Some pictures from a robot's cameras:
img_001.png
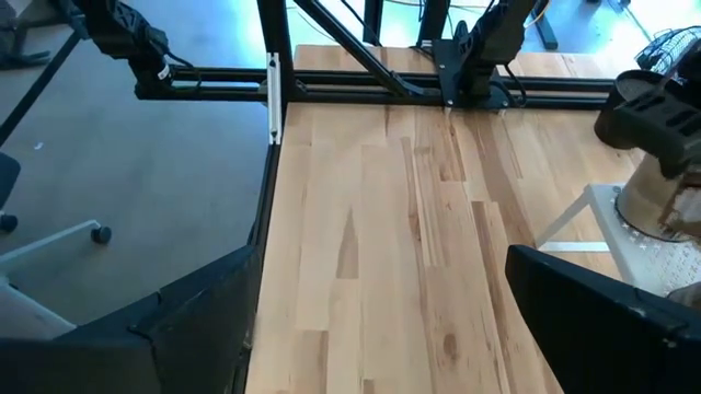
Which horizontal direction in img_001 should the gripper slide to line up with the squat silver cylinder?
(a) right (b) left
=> a
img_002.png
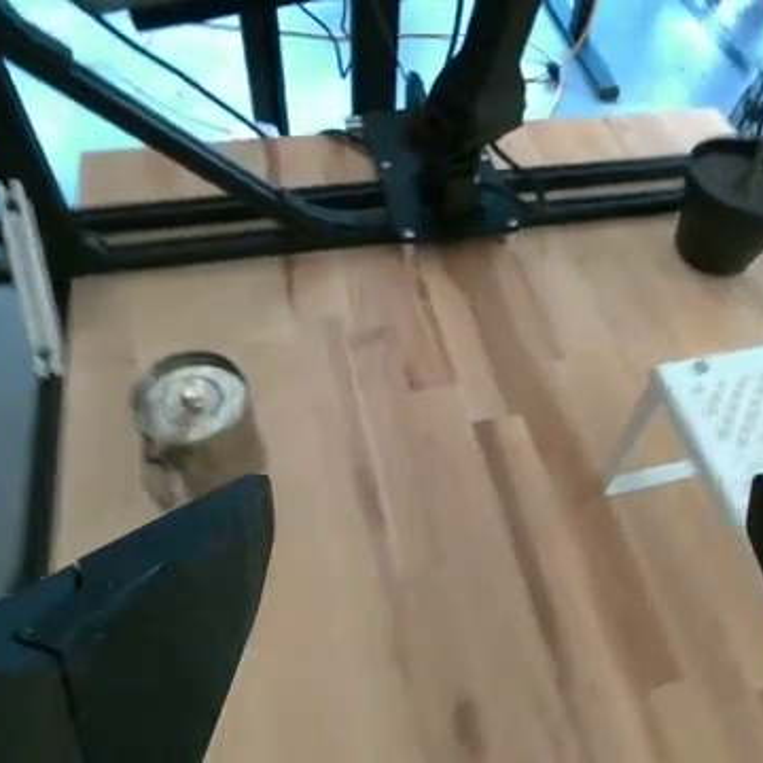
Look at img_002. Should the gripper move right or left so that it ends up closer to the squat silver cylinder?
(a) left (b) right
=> a
